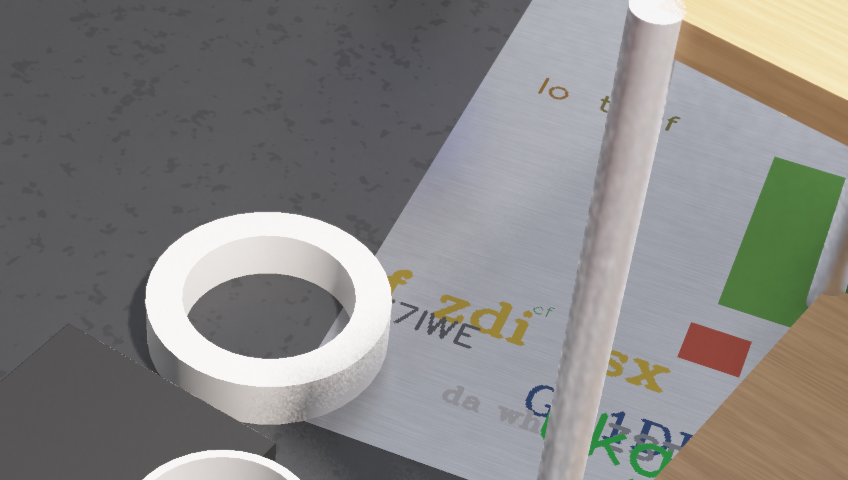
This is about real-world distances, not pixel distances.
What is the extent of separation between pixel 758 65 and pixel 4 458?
334mm

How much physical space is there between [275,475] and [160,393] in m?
0.11

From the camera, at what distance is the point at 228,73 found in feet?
3.01

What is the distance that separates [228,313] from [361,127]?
0.15 meters

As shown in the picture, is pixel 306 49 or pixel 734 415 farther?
pixel 306 49

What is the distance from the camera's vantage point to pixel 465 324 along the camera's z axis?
0.80 m

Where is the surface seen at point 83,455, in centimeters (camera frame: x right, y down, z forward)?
(-12.7, 8.1, 65.6)

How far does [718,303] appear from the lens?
82.1cm

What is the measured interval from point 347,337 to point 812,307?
217mm

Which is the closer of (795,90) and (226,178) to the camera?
(795,90)

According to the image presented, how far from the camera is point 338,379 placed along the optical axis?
742 mm

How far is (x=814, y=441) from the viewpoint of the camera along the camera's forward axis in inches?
29.33

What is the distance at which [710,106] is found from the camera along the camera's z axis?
3.047ft

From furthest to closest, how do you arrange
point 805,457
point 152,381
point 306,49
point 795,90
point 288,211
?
point 306,49, point 288,211, point 805,457, point 152,381, point 795,90

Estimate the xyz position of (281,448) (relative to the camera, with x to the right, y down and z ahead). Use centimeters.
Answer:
(-6.0, 8.8, 73.7)

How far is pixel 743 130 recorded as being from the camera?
91.6 centimetres

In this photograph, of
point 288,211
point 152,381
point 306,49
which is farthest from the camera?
point 306,49

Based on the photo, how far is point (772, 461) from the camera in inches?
28.94

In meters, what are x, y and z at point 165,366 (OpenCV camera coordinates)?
(-0.111, 0.054, 0.751)

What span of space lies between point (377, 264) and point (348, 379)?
0.06m

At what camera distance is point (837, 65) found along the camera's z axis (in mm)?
462

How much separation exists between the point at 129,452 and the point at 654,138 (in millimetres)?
261

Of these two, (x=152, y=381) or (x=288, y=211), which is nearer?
(x=152, y=381)
